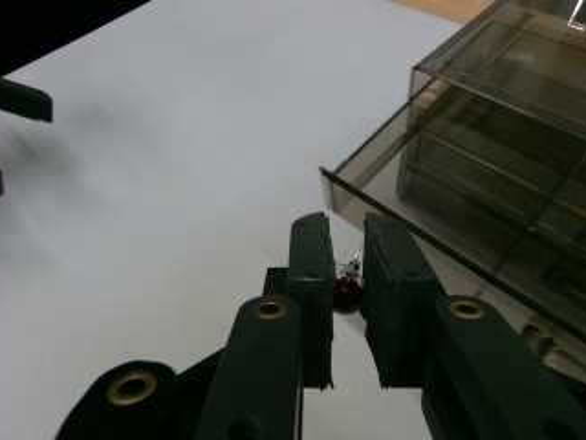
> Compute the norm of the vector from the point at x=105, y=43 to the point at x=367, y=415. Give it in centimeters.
46.2 centimeters
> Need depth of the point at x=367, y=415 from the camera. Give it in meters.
0.199 meters
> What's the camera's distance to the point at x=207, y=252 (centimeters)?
27.1 centimeters
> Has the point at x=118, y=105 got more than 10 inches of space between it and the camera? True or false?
True
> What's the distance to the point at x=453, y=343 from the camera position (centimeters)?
6.0 centimeters
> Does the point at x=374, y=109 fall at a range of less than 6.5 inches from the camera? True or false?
False
